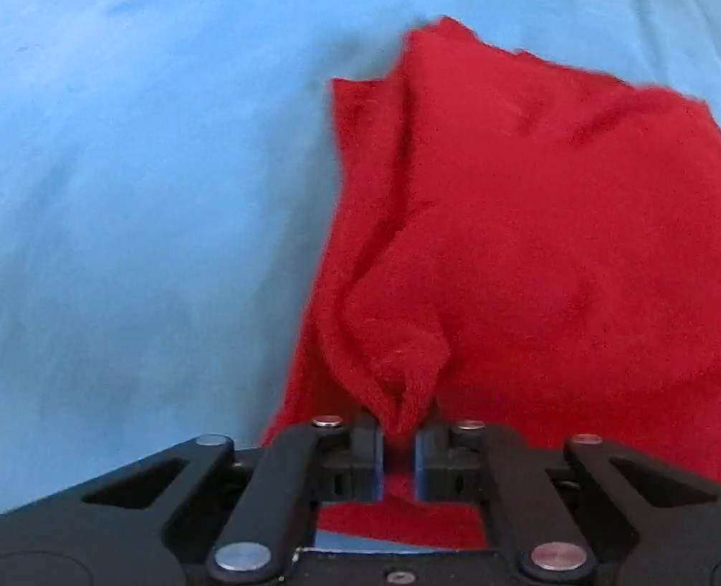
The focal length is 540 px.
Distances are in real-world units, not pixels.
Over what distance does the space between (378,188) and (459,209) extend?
32 mm

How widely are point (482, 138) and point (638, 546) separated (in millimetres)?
203

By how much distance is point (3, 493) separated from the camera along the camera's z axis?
144 mm

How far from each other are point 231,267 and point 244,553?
0.488 ft

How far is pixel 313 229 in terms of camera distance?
216mm

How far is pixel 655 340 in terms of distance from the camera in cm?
19.3

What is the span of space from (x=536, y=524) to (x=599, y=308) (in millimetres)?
151

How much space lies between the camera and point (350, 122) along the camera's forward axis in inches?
9.41

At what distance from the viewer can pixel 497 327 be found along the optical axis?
186mm

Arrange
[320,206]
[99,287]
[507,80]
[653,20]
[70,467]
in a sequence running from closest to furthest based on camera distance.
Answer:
[70,467] → [99,287] → [320,206] → [507,80] → [653,20]

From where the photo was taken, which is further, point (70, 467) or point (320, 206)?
point (320, 206)

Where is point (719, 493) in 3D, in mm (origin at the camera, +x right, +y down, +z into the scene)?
(58, 34, 68)

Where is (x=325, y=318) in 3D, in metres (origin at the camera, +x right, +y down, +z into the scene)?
(-0.011, 0.008, 0.171)

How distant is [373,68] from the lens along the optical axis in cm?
26.9

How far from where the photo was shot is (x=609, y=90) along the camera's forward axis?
289mm

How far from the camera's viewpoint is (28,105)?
8.39 inches

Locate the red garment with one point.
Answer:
(550,242)

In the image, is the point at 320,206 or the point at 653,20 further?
the point at 653,20
